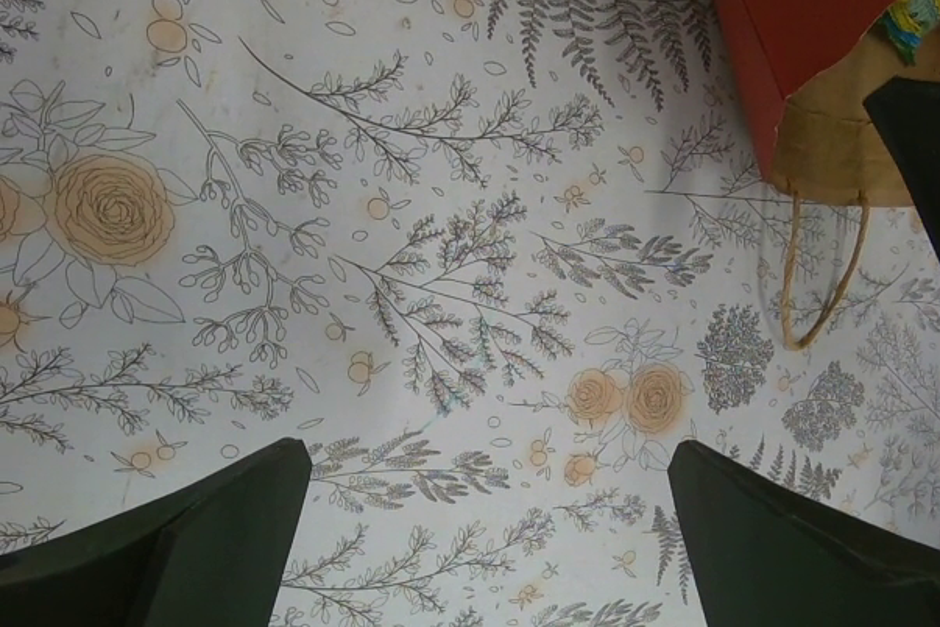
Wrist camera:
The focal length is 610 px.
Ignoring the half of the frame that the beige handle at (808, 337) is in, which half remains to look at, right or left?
Left
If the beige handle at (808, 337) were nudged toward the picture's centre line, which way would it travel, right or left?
Left
